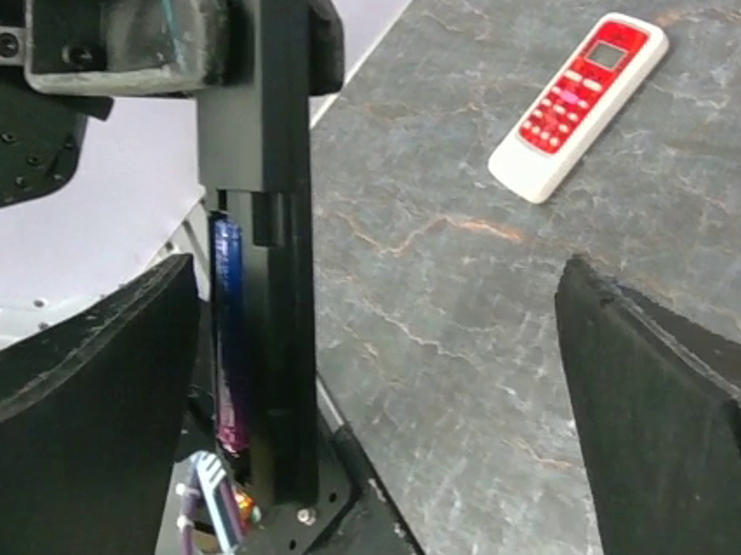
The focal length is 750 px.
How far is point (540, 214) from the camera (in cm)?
47.2
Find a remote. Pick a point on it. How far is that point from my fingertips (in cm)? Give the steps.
Where the fingertips would meet: pixel (377, 268), depth ≈ 15.0 cm
Remote: pixel (602, 75), depth ≈ 46.9 cm
Ahead = object depth − fingertip depth = 46.9 − 15.0 = 31.9 cm
Right of the fingertips ≈ 13.7 cm
Down from the fingertips ≈ -8.4 cm
Distance = √(ahead² + right² + down²) = √(31.9² + 13.7² + (-8.4)²) = 35.7 cm
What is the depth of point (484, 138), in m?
0.540
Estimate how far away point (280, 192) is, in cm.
12.3
